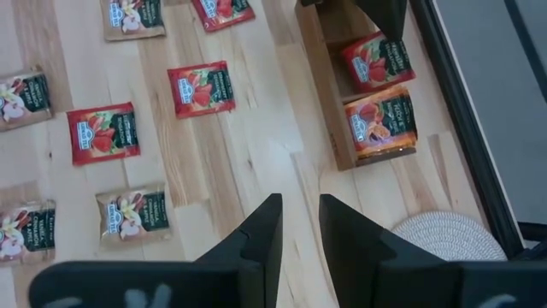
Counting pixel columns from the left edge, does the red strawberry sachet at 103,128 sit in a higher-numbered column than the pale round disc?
No
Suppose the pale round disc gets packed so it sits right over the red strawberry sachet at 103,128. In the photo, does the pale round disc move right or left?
Left
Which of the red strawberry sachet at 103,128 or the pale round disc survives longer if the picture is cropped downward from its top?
The pale round disc
